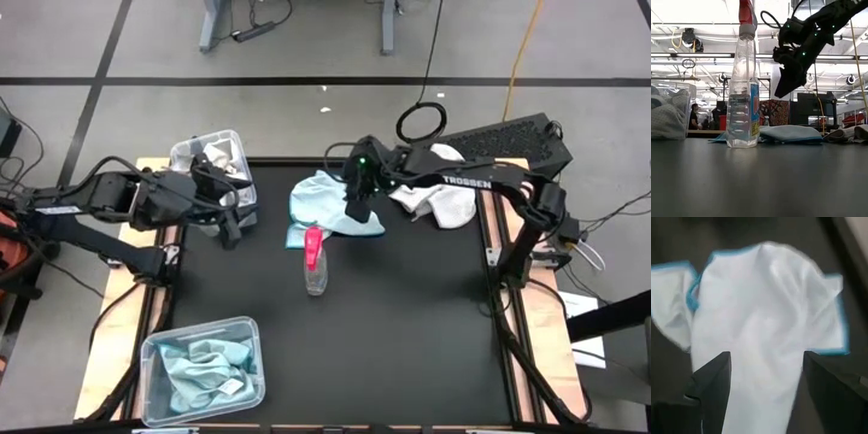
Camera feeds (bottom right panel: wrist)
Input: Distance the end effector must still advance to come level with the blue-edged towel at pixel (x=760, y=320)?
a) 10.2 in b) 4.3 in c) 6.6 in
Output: b
